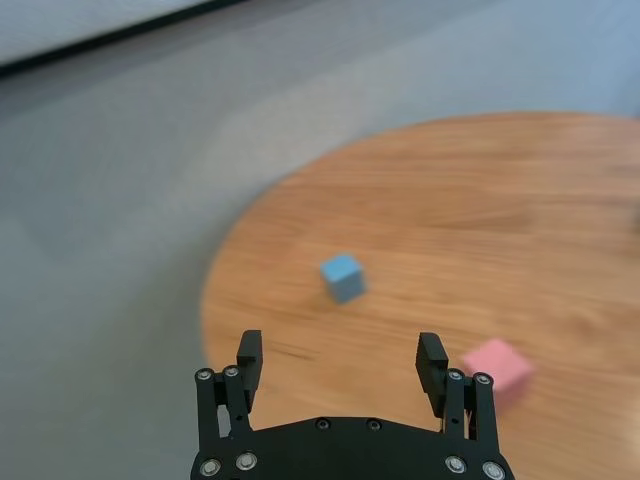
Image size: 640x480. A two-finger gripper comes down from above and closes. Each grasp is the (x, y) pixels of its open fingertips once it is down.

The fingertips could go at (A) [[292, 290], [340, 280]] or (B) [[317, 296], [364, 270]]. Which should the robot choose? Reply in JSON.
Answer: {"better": "B", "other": "finger_hits_object"}

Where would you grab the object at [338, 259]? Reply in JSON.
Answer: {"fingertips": [[319, 298], [368, 273]]}

